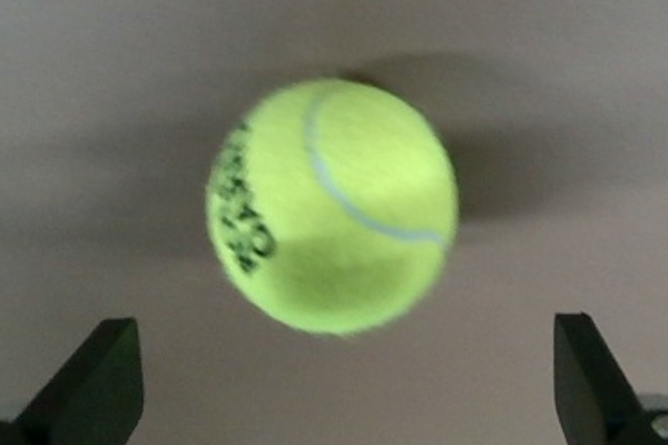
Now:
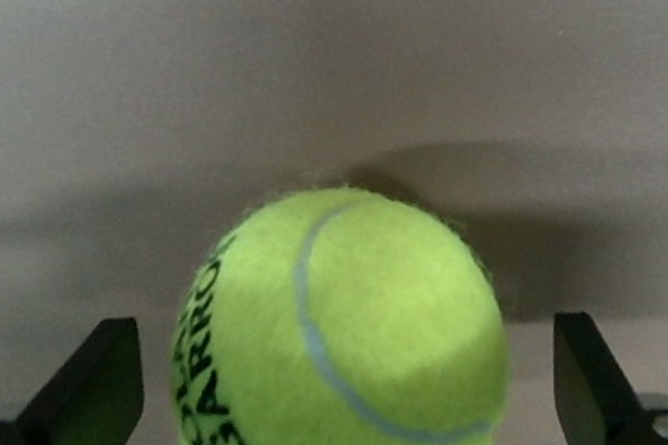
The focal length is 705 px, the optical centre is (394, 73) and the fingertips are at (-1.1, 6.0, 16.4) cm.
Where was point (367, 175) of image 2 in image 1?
[358, 77]
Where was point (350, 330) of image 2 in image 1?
[344, 160]
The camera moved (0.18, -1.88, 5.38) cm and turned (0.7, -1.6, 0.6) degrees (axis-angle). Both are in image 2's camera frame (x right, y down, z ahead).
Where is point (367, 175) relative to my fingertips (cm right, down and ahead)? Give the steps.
Same point in image 1: (358, 77)
Lens distortion: small
With the camera's turn undone = (358, 77) rotated by (-0.7, 1.6, -0.6) degrees = (378, 86)
Shift in y = 86 - 175 = -89 px
Pixels from centre = 86 - 73 = 13 px
Depth = (focal length * move down - pixels from centre * move ahead) / shift = (705 * (-1.88) - 13 * 5.38) / (-89) = (-1325.4 - 69.94) / (-89) = -1395.34 / (-89) = 15.7 cm
Right of the camera = (x - centre x) * depth / focal length = (367 - 394) * 15.7 / 705 = -0.6 cm
Down from the camera = (y - centre y) * depth / focal length = (175 - 73) * 15.7 / 705 = 2.3 cm
From the fingertips = (right, down, depth) - fingertips = (-0.6, 2.3, 15.7) - (-1.1, 6.0, 16.4) = (0.5, -3.7, -0.7) cm
Between the fingers? no
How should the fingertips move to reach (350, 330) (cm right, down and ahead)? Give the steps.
Same point in image 1: (344, 160)
Lens distortion: small
With the camera's turn undone = (344, 160) rotated by (-0.7, 1.6, -0.6) degrees = (365, 169)
Shift in y = 169 - 330 = -161 px
Pixels from centre = 169 - 73 = 96 px
Depth = (focal length * move down - pixels from centre * move ahead) / shift = (705 * (-1.88) - 96 * 5.38) / (-161) = (-1325.4 - 516.48) / (-161) = -1841.88 / (-161) = 11.4 cm
Right of the camera = (x - centre x) * depth / focal length = (350 - 394) * 11.4 / 705 = -0.7 cm
Down from the camera = (y - centre y) * depth / focal length = (330 - 73) * 11.4 / 705 = 4.2 cm
From the fingertips = (right, down, depth) - fingertips = (-0.7, 4.2, 11.4) - (-1.1, 6.0, 16.4) = (0.4, -1.8, -5.0) cm
Between the fingers? no
